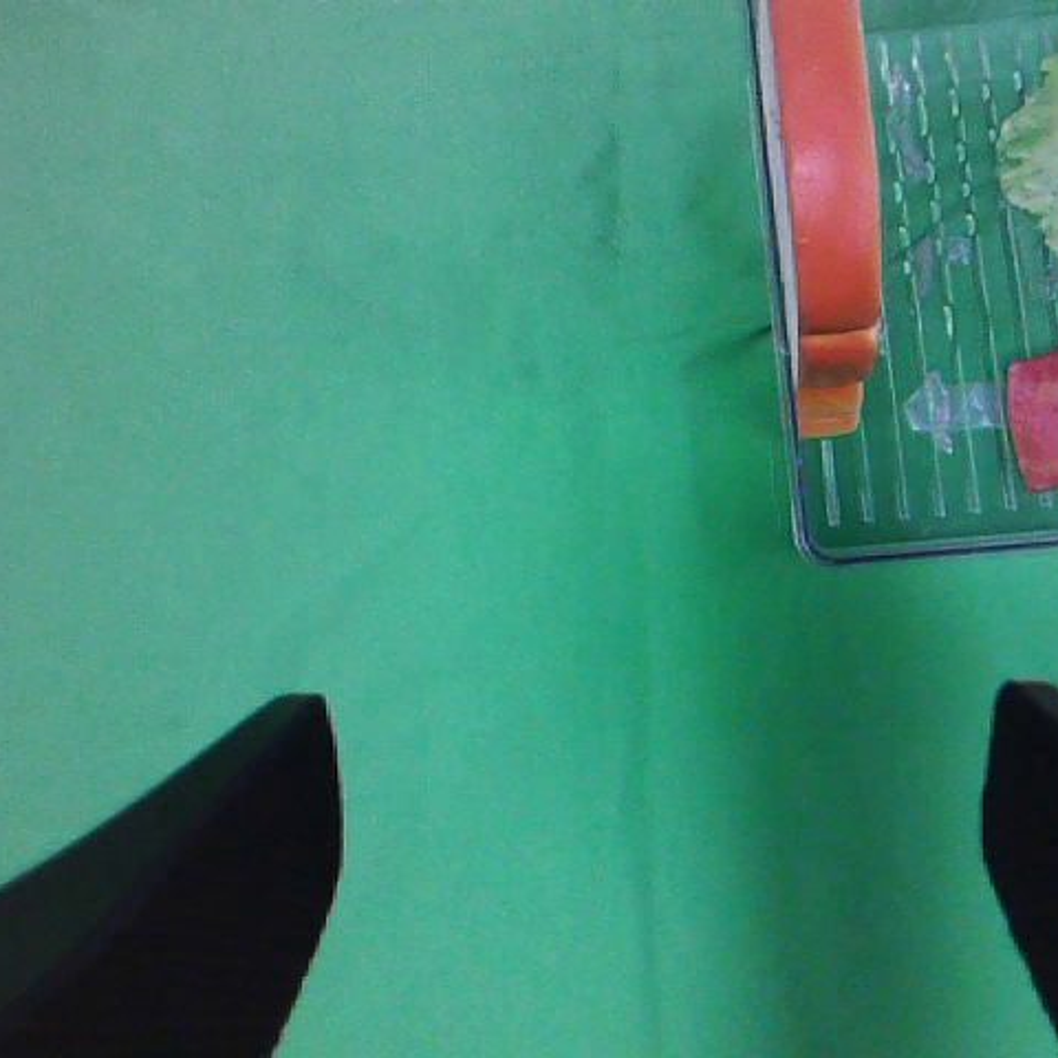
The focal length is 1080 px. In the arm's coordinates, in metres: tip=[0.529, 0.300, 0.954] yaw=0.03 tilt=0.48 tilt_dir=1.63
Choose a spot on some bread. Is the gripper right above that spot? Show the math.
Bread: pixel (818, 199)
Spot straight below the gripper: (653, 663)
Gap right in the image ≈ 0.032 m
Gap up in the image ≈ 0.100 m
Image right, in the arm's axes = (cos(yaw), sin(yaw)) = (cos(0.03), sin(0.03)) = (1.000, 0.030)
Image up, in the arm's axes = (-sin(yaw), cos(yaw)) = (-0.030, 1.000)
Move = gap right · image right + gap up · image up = 0.032 · (1.000, 0.030) + 0.100 · (-0.030, 1.000) = (0.029, 0.101) m
New position = tip + move = (0.529, 0.300) + (0.029, 0.101) = (0.558, 0.401) m
Length of the move = √(0.029² + 0.101²) = 0.105 m
Lined up (within 0.02 m)? 0.105 ≥ 0.02, so no
